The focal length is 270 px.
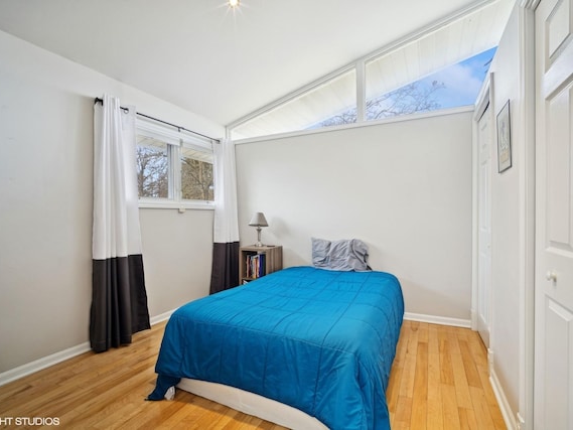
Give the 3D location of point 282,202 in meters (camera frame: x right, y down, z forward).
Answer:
(-0.04, -0.16, 3.72)

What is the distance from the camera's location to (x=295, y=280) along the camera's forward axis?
2.63 meters

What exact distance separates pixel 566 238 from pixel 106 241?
299 cm

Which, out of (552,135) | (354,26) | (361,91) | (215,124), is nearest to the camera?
(552,135)

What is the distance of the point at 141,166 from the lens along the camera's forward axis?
3057 millimetres

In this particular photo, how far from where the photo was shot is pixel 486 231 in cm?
228

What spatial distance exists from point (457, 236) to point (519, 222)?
1.62m

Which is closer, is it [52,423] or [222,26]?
[52,423]

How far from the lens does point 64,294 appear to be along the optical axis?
2335 mm

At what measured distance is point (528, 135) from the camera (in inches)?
47.7

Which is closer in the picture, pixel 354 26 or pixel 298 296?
pixel 298 296

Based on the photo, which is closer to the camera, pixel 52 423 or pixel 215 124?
pixel 52 423

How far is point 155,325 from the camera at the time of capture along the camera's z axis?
117 inches

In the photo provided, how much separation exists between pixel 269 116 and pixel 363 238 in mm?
2128

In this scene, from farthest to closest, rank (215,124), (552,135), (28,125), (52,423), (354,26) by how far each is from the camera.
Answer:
(215,124)
(354,26)
(28,125)
(52,423)
(552,135)

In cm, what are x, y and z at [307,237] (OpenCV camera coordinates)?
(29, 29, 355)

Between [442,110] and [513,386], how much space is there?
2499mm

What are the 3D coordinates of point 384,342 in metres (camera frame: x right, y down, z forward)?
(0.59, 0.76, 1.61)

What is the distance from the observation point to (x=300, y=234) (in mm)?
3596

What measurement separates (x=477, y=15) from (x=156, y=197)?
3975 mm

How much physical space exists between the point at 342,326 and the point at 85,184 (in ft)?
8.00

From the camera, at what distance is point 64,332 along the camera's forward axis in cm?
234

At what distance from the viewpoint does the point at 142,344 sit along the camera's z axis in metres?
2.55
